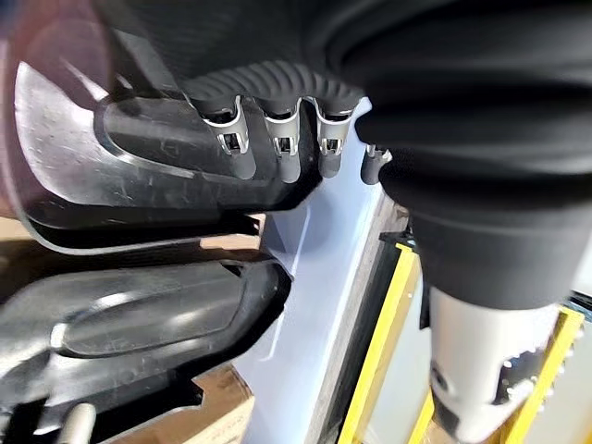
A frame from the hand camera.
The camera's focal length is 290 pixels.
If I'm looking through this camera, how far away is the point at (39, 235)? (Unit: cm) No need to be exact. The camera is 17 centimetres from the point at (39, 235).
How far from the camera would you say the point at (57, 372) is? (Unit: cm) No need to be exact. 22 centimetres.
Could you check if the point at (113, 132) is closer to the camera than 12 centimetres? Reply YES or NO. NO
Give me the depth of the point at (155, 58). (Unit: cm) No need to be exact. Depth: 21 centimetres.
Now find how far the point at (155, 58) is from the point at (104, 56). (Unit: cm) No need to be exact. That's roughly 3 centimetres.
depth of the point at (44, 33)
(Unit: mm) The camera is 162 millimetres from the point at (44, 33).
